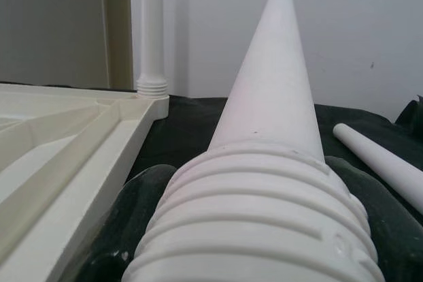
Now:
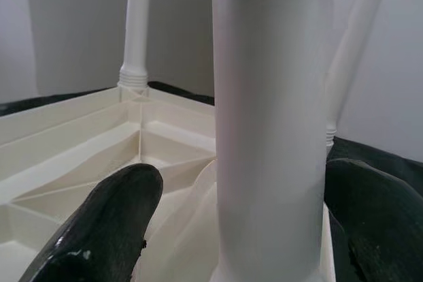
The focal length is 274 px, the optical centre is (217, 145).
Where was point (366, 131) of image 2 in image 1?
[198, 89]
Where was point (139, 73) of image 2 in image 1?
out of view
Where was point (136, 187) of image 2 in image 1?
on the gripper
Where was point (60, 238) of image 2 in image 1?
on the gripper
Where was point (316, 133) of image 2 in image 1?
moved
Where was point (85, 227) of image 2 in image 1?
on the gripper
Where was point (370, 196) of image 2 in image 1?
on the gripper
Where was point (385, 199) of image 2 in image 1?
on the gripper
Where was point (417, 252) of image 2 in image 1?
on the gripper
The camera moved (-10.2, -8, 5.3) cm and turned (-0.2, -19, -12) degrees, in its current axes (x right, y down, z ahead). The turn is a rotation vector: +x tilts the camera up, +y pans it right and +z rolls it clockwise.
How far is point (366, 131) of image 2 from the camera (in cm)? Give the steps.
In image 1: (198, 89)
Lens distortion: small
With the camera's turn undone = (198, 89) rotated by (0.2, 19, 12) degrees = (303, 93)
Parallax in x = 303 - 366 = -63 px
Pixels from centre = 303 - 217 = 86 px
Depth = (focal length * move right - pixels from centre * move ahead) / parallax = (274 * (-10.2) - 86 * 5.3) / (-63) = (-2794.8 - 455.8) / (-63) = -3250.6 / (-63) = 51.6 cm
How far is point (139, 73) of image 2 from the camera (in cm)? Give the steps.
In image 1: out of view, so can't triangulate
Depth ~ 44.7 cm
